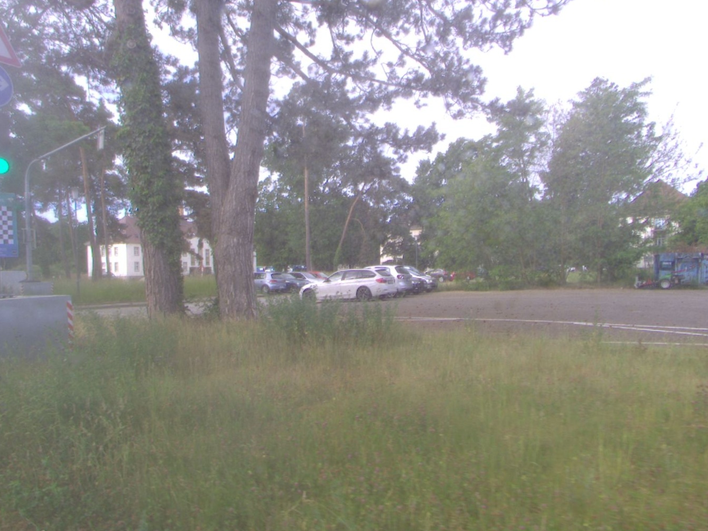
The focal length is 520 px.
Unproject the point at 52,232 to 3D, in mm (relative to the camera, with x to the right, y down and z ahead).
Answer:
(-42359, -4425, 71643)

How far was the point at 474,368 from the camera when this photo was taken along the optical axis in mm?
5805

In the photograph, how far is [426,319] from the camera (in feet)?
40.7

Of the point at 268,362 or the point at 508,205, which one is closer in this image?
the point at 268,362

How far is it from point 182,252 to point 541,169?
21.8 m

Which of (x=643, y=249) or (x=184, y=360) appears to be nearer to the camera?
(x=184, y=360)

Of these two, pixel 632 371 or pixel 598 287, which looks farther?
pixel 598 287

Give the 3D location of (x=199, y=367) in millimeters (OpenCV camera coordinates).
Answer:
(-1863, 1178, 6148)

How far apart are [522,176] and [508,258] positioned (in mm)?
4229

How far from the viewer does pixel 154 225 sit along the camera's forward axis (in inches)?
376

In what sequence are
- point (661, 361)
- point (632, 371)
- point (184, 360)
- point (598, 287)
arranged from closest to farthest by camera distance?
point (632, 371)
point (661, 361)
point (184, 360)
point (598, 287)

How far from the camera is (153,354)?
19.1 feet

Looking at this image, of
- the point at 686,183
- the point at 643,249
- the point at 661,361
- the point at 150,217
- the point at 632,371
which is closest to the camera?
the point at 632,371

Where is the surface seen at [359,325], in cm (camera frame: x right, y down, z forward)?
(8, 88, 786)

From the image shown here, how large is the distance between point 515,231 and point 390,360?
24.1 metres

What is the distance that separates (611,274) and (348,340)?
23543 mm

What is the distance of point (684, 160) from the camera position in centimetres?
2512

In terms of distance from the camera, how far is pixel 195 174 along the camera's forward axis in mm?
40461

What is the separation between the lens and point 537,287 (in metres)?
27.7

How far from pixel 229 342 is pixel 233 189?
13.2ft

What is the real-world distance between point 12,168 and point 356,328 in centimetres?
518

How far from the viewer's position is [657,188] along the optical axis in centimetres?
2447

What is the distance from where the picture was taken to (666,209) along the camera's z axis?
26.2 meters
